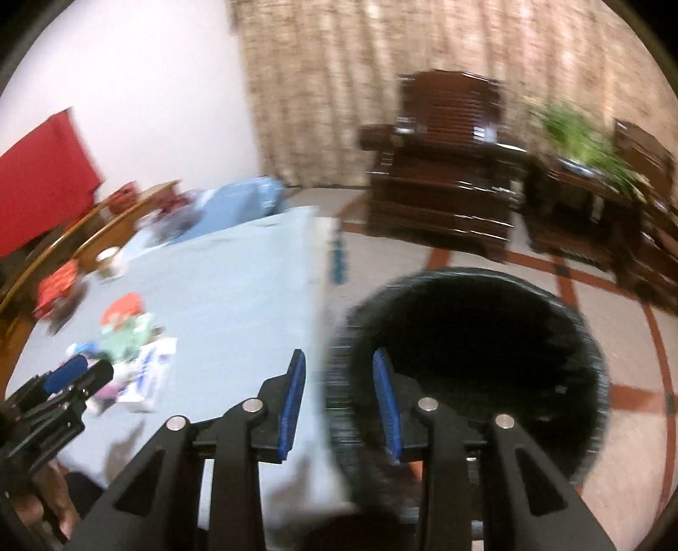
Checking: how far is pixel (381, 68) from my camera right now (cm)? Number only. 142.0
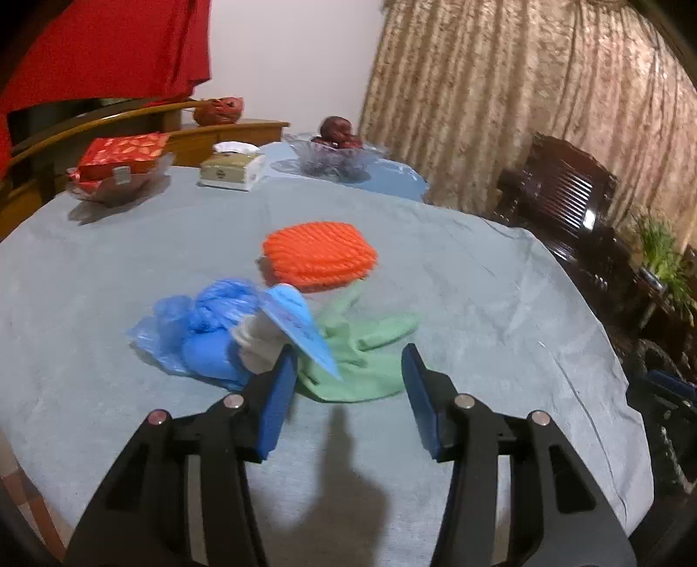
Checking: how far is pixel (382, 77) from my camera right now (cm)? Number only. 193.7
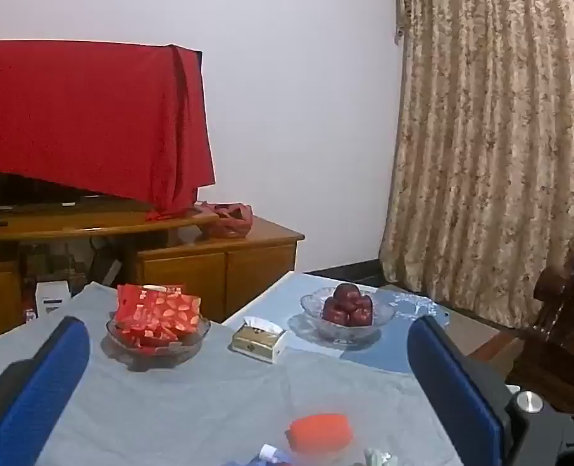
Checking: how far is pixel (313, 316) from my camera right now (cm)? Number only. 105.3
